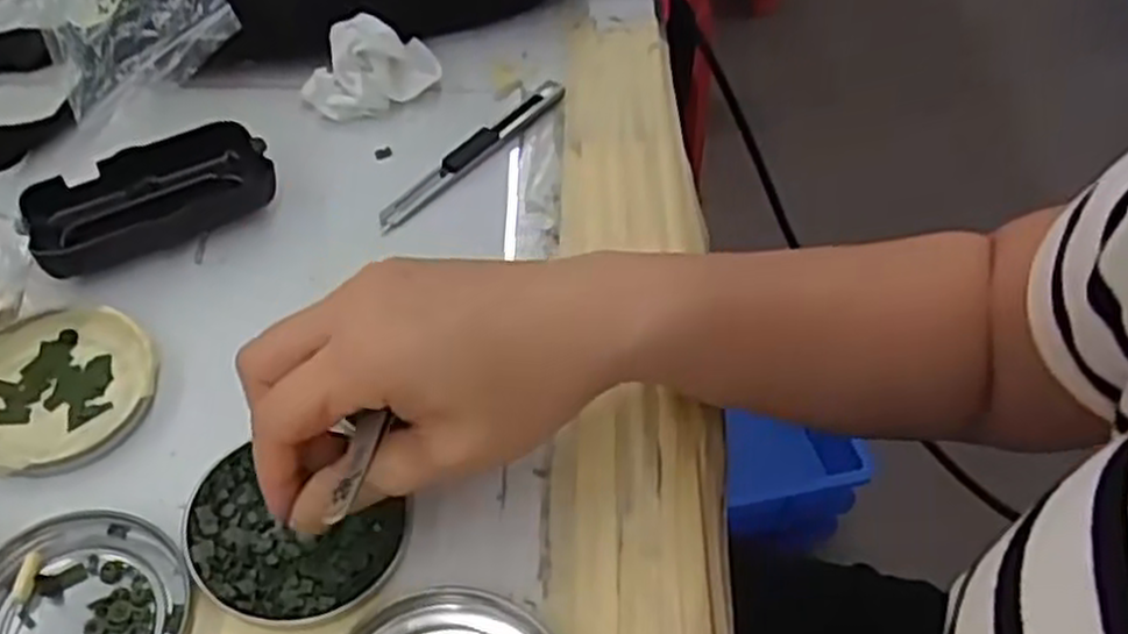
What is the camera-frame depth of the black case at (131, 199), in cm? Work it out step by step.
Edge pixels: (28, 243), (274, 163)
Real span across the view ≈ 11.9 cm
Apparent span = √((274 - 28)² + (243 - 163)²) = 259 px
Focal length ≈ 910 px
Depth = focal length × real span / apparent span = 910 × 11.9 / 259 = 41.8 cm
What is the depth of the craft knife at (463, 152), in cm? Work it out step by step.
Edge pixels: (379, 223), (562, 86)
Real span across the view ≈ 11.2 cm
Apparent span = √((562 - 379)² + (223 - 86)²) = 229 px
Depth = focal length × real span / apparent span = 910 × 11.2 / 229 = 44.5 cm
